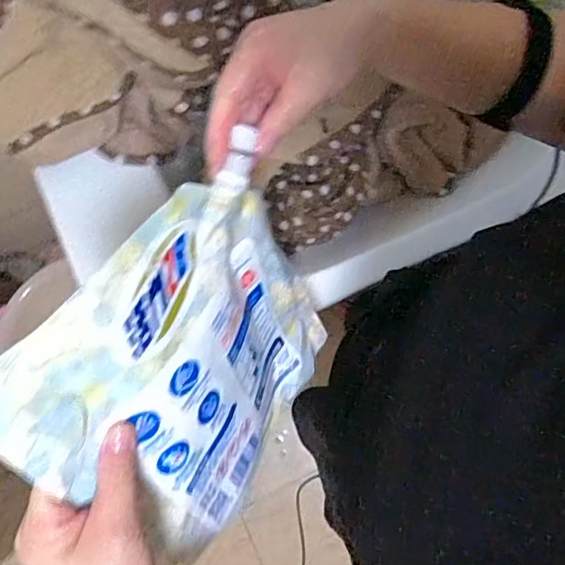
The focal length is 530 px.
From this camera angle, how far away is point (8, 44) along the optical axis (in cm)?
52.6

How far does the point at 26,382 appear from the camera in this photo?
0.274m

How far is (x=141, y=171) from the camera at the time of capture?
663mm

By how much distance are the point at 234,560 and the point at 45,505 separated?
1.270 metres

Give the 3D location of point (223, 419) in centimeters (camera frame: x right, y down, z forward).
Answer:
(-4.3, 9.9, 39.9)

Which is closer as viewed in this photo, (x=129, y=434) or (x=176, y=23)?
(x=129, y=434)

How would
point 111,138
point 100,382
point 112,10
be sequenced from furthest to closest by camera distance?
point 111,138, point 112,10, point 100,382

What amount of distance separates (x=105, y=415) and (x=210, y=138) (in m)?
0.178

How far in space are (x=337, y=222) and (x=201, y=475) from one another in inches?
14.65

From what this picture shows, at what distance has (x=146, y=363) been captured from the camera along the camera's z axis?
31.6 centimetres

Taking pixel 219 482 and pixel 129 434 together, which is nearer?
pixel 129 434

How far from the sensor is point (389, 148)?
27.56 inches

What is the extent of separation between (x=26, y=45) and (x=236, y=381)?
1.323 ft

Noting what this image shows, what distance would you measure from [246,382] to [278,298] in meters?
0.074

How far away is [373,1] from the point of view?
0.349 metres

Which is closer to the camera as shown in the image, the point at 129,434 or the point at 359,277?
the point at 129,434

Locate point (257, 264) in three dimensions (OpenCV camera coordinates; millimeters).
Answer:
(-18, -15, 401)

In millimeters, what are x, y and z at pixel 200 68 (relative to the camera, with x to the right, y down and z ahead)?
(-88, -232, 559)

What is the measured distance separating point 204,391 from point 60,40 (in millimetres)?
402

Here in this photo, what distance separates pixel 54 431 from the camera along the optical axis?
29.7 centimetres

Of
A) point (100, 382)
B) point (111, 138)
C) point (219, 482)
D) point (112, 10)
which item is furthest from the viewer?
point (111, 138)

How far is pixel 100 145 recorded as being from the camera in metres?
0.640

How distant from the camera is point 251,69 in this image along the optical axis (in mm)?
322
